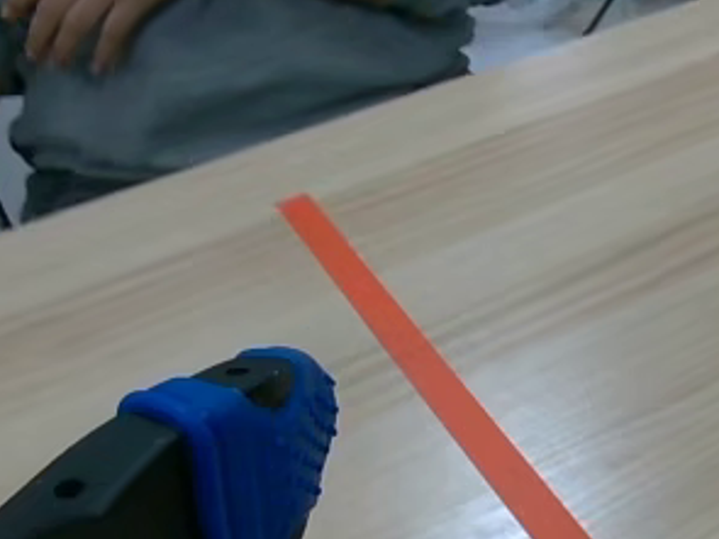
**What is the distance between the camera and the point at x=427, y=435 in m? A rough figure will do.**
about 0.42 m

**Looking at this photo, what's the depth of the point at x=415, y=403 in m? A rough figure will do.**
about 0.44 m

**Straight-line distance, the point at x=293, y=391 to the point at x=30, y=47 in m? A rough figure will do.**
about 0.69 m

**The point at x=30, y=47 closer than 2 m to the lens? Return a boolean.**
true

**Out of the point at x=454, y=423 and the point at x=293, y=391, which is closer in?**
the point at x=293, y=391

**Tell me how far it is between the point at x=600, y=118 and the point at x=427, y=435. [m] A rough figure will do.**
about 0.27 m

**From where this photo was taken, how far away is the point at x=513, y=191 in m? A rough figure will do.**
about 0.55 m

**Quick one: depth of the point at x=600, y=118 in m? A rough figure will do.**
about 0.60 m

